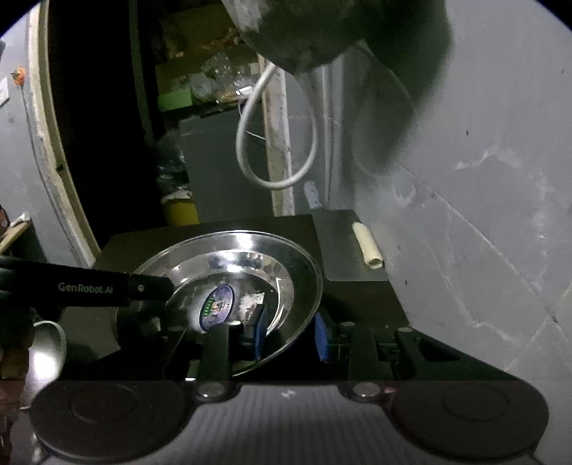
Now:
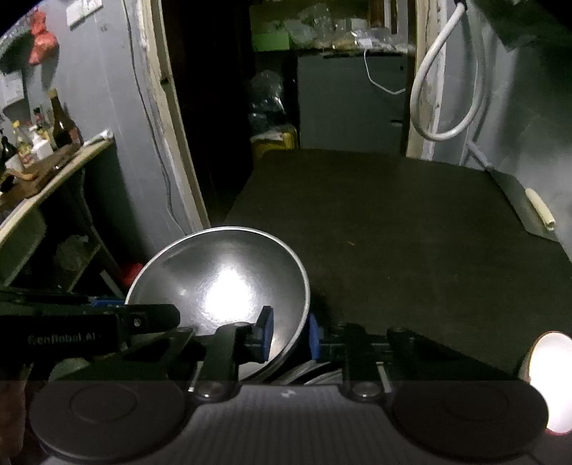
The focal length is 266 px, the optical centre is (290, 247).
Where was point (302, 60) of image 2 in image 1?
[184, 124]
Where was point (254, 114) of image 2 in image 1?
[162, 176]
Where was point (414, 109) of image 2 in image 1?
[242, 165]
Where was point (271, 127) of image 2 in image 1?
[178, 187]
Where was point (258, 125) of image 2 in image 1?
[166, 186]
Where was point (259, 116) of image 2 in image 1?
[166, 177]
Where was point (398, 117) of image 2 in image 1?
hidden
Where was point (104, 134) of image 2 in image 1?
[23, 217]
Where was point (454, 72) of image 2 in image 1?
[298, 111]
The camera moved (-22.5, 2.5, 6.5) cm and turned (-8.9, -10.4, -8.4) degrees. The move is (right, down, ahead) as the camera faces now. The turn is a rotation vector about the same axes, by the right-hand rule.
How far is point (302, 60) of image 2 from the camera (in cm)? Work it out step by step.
Match in image 1: (184, 124)
Lens distortion: too large to triangulate
Estimated depth ≈ 81.3 cm
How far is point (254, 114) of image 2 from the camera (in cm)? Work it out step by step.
Match in image 1: (162, 176)
Lens distortion: too large to triangulate
Estimated depth ≈ 142.1 cm
